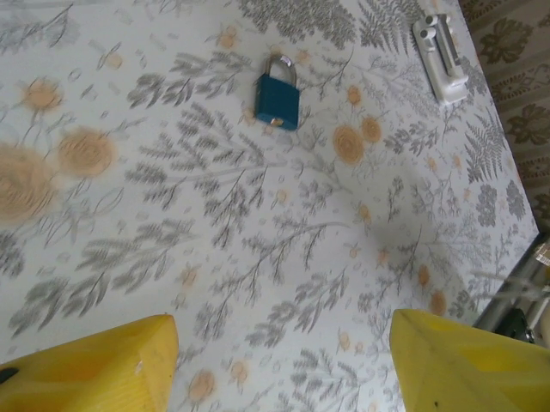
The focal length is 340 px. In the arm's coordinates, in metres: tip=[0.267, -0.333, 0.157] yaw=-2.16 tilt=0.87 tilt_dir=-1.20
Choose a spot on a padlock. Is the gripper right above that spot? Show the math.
Padlock: pixel (278, 99)
Spot straight below the gripper: (157, 305)
Offset right in the image ≈ 0.078 m
Offset up in the image ≈ 0.155 m
Image right, in the arm's axes = (cos(yaw), sin(yaw)) = (cos(-2.16), sin(-2.16)) = (-0.556, -0.831)
Image up, in the arm's axes = (-sin(yaw), cos(yaw)) = (0.831, -0.556)
Move = offset right × image right + offset up × image up = 0.078 × (-0.556, -0.831) + 0.155 × (0.831, -0.556) = (0.085, -0.151) m
New position = tip + move = (0.267, -0.333) + (0.085, -0.151) = (0.352, -0.484) m
Distance to move = √(0.085² + (-0.151)²) = 0.173 m
Lined up (within 0.02 m)? 0.173 ≥ 0.02, so no
